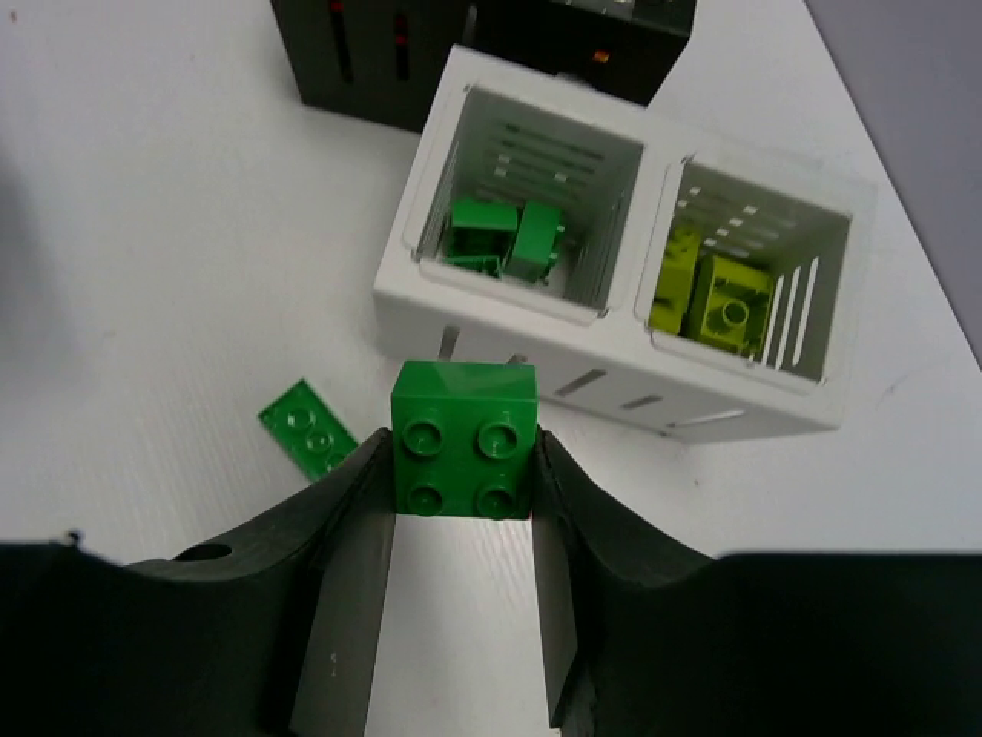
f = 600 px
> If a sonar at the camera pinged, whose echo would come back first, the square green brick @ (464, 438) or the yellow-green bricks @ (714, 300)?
the square green brick
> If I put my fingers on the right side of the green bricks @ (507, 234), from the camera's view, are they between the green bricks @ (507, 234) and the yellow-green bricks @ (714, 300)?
yes
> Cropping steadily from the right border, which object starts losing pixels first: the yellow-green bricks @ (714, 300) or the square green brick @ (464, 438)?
the yellow-green bricks
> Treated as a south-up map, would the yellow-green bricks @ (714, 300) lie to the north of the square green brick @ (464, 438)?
no
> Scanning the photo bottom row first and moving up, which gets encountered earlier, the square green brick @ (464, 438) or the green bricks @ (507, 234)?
the square green brick
